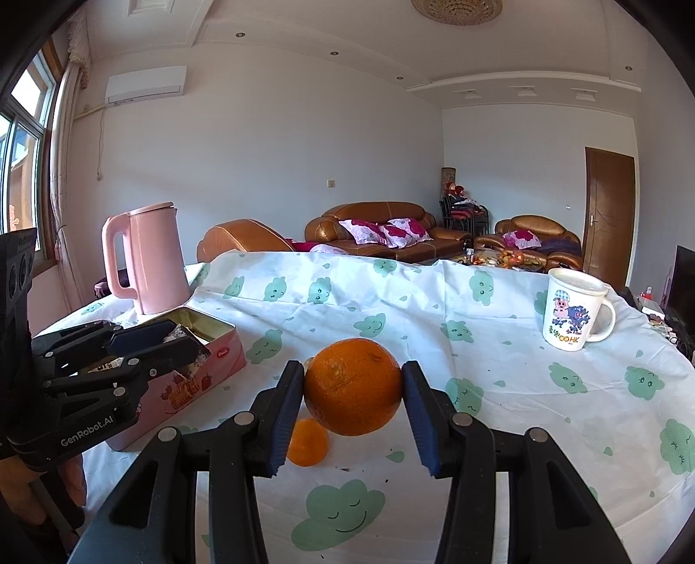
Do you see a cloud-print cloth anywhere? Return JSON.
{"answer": true}
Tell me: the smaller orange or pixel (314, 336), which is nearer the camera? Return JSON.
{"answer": "smaller orange"}
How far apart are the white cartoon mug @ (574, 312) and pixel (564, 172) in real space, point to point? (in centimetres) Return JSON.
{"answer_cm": 423.2}
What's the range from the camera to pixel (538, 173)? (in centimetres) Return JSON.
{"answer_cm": 301.5}
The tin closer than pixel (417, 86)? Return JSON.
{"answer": true}
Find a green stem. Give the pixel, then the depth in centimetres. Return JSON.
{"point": null, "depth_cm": null}
